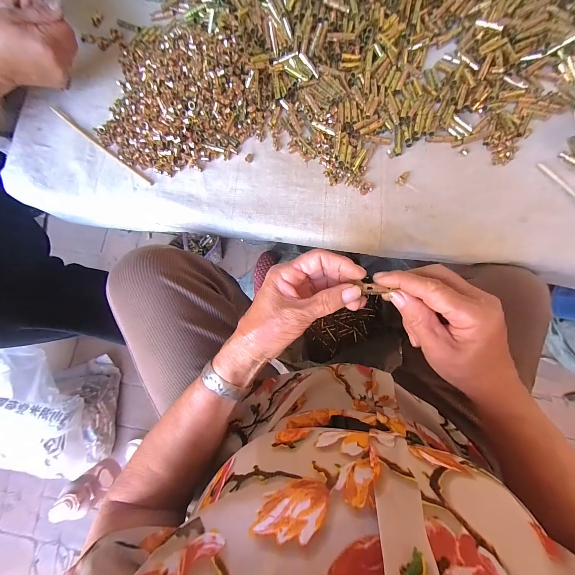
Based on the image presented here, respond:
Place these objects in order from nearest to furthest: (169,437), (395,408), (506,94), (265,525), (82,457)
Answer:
(265,525) < (169,437) < (395,408) < (506,94) < (82,457)

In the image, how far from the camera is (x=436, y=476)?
0.181 m

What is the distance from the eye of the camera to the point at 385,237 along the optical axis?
35.8 cm

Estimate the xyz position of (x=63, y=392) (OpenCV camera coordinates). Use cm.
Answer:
(-60.0, 28.2, 70.2)

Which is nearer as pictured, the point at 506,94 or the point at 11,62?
the point at 11,62

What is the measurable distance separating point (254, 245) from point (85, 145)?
18.49 inches

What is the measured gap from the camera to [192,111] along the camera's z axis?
14.71 inches

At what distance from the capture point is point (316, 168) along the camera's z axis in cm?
38.4

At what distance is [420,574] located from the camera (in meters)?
0.131

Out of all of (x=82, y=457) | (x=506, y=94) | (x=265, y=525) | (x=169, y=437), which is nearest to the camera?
(x=265, y=525)

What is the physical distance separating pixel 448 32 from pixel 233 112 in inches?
14.30

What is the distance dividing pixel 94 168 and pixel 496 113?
0.601 metres

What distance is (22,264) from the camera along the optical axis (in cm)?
43.0

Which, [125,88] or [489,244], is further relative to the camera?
[125,88]

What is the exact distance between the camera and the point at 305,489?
16.6 centimetres

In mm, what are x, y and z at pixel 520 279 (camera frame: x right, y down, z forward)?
(285, -10, 322)

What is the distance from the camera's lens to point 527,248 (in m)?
0.343

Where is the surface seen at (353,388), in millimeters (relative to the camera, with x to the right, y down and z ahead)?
(84, 128, 333)

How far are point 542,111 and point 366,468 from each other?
0.535 meters

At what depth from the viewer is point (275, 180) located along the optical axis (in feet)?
1.253

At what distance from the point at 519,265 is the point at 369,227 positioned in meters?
0.195

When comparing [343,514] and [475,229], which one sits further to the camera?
[475,229]

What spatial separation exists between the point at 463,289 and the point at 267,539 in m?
0.224
